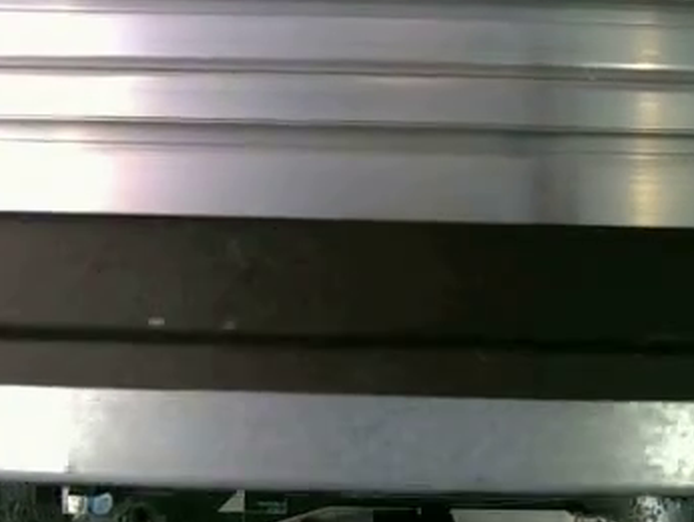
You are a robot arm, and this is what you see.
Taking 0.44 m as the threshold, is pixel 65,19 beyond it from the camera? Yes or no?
No.
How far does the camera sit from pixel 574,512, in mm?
It's roughly 200 mm from the lens.
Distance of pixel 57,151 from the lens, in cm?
Its depth is about 23.6 cm.
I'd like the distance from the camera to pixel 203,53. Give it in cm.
It's roughly 23.2 cm from the lens.
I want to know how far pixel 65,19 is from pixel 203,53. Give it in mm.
I get 41 mm.
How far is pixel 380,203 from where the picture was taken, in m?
It's about 0.236 m away.
